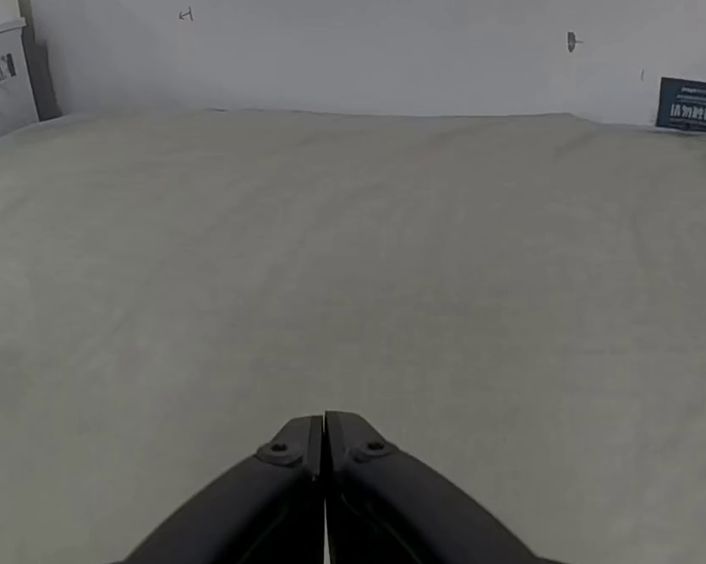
the surface at (9, 174) depth (from camera):
0.826 m
Euclidean the surface at (506, 223)–the surface at (549, 517):
0.381 m
distance camera to the surface at (96, 187):
0.738 m
depth order the surface at (506, 223) vs the surface at (642, 96) - farther:
the surface at (642, 96)
camera depth of the surface at (549, 517):
0.279 m
3D distance between the surface at (9, 174) and the surface at (446, 320):
0.930 m
depth at the surface at (551, 144):
0.814 m
